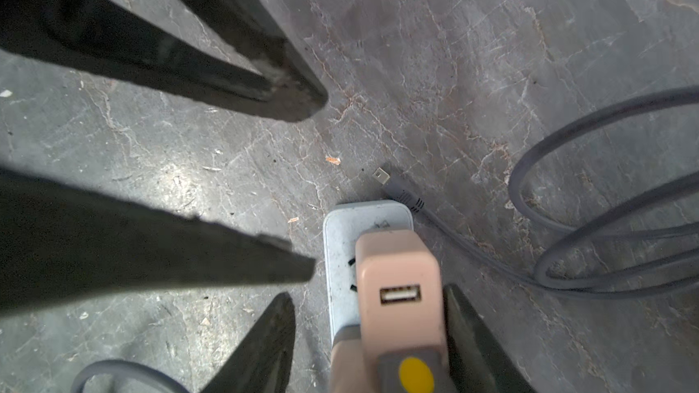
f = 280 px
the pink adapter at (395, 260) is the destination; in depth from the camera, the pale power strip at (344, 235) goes closer
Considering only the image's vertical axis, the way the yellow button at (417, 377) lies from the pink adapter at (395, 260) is down.
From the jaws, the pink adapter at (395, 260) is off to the right as seen in the photo.
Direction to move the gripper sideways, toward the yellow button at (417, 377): right.
